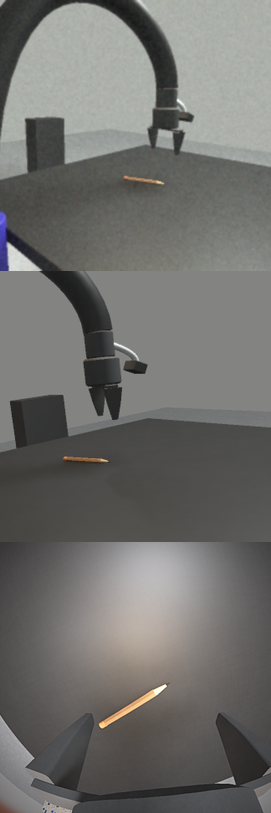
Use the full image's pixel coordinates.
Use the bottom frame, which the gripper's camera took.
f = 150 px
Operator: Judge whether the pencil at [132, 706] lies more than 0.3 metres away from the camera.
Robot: no
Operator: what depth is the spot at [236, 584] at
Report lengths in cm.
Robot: around 14.4 centimetres
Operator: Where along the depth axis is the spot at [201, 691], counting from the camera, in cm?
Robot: around 21.1 centimetres
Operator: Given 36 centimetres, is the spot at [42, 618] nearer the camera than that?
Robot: yes
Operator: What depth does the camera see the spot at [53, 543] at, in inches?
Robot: around 5.0 inches
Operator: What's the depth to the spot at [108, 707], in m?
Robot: around 0.228 metres
